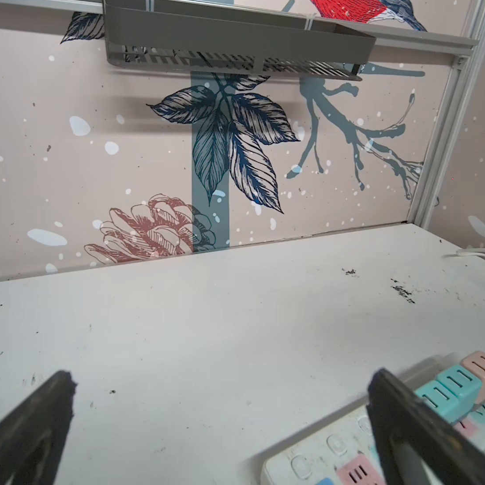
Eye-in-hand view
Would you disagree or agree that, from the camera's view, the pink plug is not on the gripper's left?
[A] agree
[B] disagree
A

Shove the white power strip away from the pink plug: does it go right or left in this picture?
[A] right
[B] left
B

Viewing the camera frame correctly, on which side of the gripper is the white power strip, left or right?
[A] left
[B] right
B

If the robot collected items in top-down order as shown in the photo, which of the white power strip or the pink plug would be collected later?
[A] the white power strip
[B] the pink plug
A

